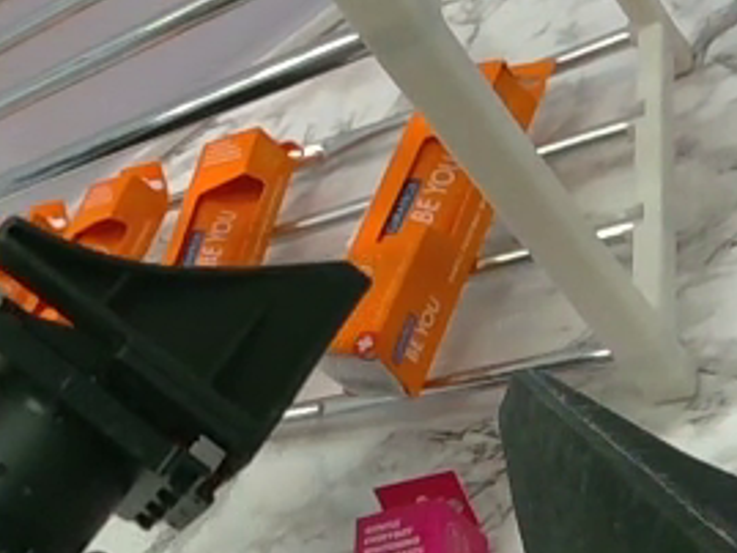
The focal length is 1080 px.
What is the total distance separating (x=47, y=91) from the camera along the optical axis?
1.354ft

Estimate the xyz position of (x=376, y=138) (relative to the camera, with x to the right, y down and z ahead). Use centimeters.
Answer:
(0.3, -7.7, 60.3)

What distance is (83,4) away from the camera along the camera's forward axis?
1.489ft

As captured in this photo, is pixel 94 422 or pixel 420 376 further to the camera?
pixel 420 376

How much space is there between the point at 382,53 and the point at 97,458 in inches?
5.48

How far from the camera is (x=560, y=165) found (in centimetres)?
51.4

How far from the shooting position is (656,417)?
0.406 meters

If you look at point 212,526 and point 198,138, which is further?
point 198,138

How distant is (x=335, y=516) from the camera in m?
0.457

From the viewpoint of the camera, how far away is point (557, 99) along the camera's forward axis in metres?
0.544

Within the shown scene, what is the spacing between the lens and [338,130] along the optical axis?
0.636 m

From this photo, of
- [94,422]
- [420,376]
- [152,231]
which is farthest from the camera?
[152,231]

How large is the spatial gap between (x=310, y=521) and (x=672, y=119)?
0.225 m

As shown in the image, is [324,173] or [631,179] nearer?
[631,179]

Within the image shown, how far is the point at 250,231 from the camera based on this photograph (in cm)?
53.4

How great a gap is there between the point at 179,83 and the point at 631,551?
27.35 inches

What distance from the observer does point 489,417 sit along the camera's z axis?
0.446 metres

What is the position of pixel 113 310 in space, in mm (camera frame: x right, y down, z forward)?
(-76, 10, 314)

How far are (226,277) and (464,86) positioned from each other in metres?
0.095

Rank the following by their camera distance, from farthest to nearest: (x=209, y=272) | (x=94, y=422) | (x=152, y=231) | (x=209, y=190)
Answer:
(x=152, y=231) → (x=209, y=190) → (x=209, y=272) → (x=94, y=422)

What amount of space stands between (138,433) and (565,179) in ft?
0.897

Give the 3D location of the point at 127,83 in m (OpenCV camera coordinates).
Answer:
(-0.172, -0.138, 0.750)

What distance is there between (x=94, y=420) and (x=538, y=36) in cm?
37.3
